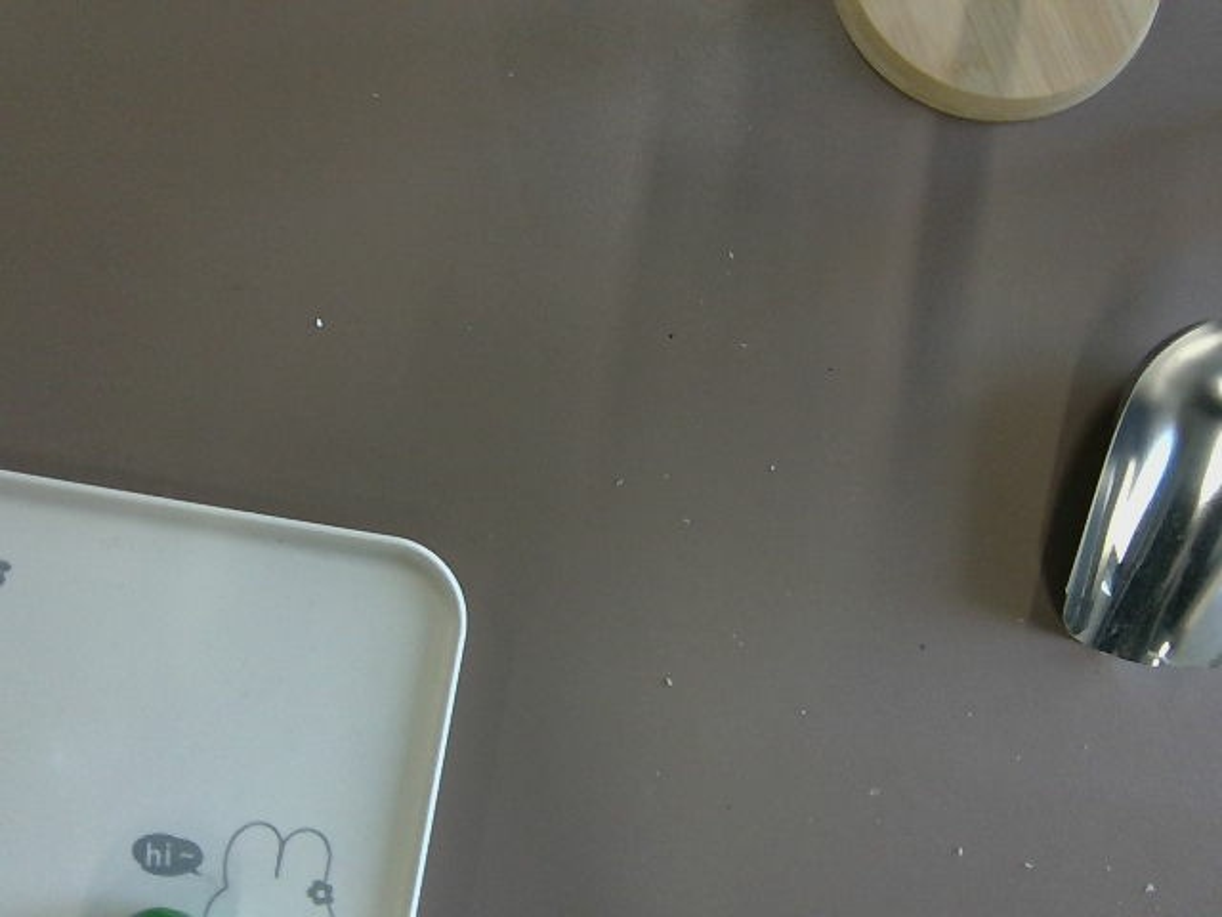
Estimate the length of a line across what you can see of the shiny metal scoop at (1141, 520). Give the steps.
Actual span ≈ 12.3 cm
Edges: (1141, 363), (1141, 663)
Span in the image = 663 - 363 = 300 px
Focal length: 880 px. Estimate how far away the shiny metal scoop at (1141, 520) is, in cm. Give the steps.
Depth = focal length × actual span / span in the image = 880 × 12.3 / 300 = 36.1 cm
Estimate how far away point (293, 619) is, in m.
0.363
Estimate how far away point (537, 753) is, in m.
0.363
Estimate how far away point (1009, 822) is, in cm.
36.6
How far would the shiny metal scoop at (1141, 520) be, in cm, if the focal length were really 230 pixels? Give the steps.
Depth = focal length × actual span / span in the image = 230 × 12.3 / 300 = 9.4 cm
